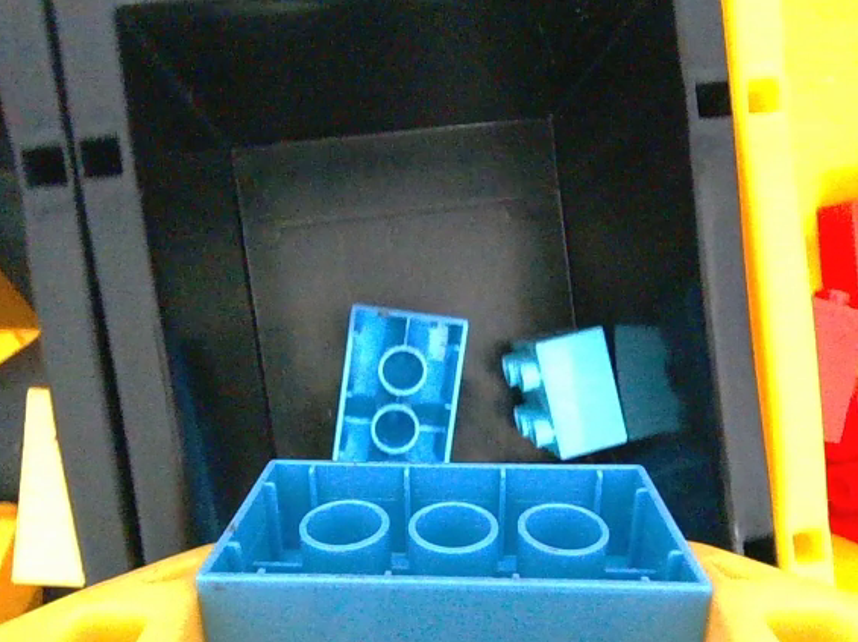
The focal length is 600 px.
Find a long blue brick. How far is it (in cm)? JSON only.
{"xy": [454, 591], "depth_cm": 7.1}
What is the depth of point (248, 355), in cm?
16.6
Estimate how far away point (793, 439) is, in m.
0.12
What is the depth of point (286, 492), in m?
0.10
